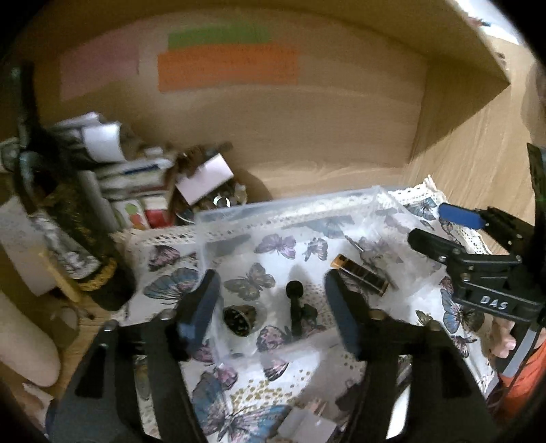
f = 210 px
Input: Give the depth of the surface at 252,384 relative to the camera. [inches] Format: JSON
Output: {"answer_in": 5.7}
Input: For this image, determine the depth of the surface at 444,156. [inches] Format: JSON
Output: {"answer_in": 12.7}
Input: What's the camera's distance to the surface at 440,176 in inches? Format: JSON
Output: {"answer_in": 13.5}
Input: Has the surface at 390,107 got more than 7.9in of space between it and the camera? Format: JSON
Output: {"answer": true}
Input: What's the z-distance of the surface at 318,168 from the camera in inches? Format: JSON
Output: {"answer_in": 15.2}
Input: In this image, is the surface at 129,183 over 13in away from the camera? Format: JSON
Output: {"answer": false}
